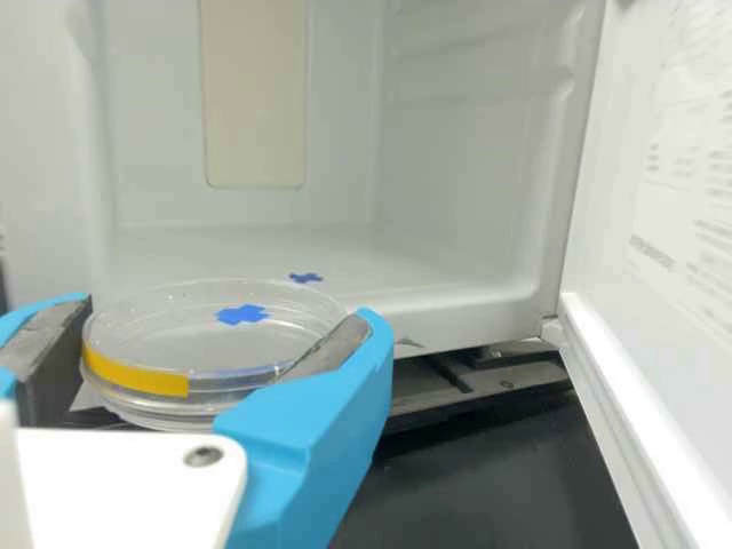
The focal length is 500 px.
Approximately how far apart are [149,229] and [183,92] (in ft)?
0.45

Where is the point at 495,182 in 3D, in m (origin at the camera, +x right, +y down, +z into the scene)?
(0.097, -0.071, 0.386)

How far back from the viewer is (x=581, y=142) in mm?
322

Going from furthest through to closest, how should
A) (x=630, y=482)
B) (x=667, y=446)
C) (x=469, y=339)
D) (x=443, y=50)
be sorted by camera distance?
(x=443, y=50)
(x=469, y=339)
(x=630, y=482)
(x=667, y=446)

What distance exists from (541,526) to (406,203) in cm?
34.5

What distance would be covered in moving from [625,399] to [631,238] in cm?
7.2

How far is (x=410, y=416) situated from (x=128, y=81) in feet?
1.29

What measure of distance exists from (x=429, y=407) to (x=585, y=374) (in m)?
0.09

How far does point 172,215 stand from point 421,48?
0.959ft

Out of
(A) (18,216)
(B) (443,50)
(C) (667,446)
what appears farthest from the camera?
(B) (443,50)

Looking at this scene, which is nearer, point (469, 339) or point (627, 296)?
point (627, 296)

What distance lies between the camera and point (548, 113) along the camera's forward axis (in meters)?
0.33

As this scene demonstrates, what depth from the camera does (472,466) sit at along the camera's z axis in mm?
271

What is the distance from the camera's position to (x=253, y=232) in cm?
49.9

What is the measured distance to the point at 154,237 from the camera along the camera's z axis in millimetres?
470

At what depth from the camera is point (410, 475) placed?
0.26m

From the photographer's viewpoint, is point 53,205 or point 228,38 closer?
point 53,205

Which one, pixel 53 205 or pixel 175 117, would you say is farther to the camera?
pixel 175 117

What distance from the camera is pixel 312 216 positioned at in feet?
1.84

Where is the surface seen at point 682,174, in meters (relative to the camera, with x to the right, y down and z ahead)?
(0.107, -0.034, 0.173)

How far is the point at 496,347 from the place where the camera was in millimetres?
362

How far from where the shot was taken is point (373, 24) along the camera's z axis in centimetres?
52.7

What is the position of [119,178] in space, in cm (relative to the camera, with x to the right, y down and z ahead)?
(-23.7, -9.0, 47.5)
